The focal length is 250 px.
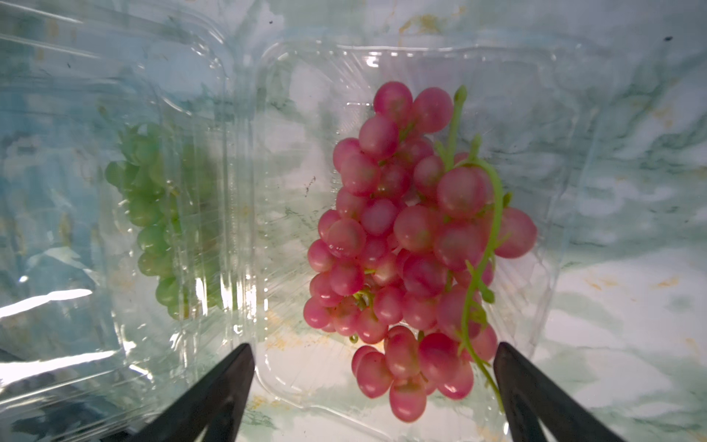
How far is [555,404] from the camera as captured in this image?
0.063 m

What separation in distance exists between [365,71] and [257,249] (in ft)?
0.462

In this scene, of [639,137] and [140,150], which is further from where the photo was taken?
[140,150]

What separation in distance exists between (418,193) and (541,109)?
3.07 inches

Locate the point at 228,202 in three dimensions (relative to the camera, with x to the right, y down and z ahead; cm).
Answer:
(-10.7, -1.0, 18.9)

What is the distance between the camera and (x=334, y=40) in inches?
5.75

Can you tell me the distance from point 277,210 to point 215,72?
99mm

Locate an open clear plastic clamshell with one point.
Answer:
(298, 115)

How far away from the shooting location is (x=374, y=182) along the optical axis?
10.8 cm

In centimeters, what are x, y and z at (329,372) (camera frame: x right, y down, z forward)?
(-2.9, 11.4, 19.2)

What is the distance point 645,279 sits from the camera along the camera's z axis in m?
0.125

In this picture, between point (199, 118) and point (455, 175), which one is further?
point (199, 118)

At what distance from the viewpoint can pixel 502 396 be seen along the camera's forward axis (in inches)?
3.38

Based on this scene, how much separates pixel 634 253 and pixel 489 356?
0.094 metres

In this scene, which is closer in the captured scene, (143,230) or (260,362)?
(143,230)

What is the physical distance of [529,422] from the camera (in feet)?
0.244

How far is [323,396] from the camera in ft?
0.652

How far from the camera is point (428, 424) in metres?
0.176
